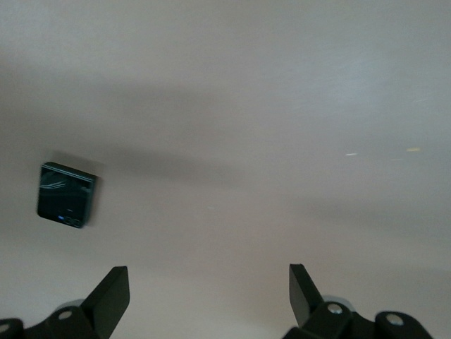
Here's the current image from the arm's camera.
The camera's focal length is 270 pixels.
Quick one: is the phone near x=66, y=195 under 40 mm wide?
No
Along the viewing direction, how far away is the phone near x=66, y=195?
38.5 cm
